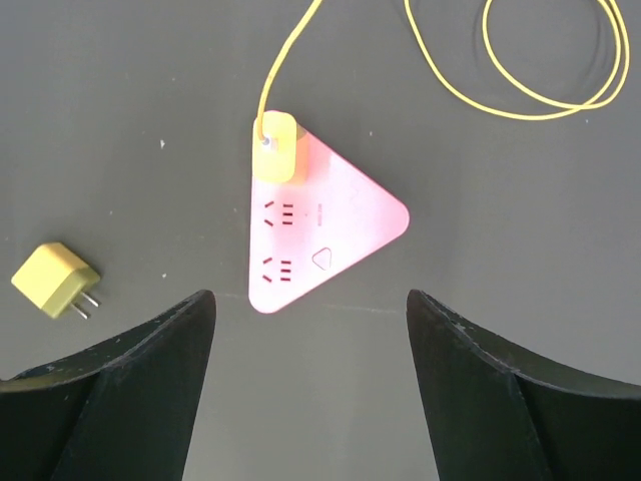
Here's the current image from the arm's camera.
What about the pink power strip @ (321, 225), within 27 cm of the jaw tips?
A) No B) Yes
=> B
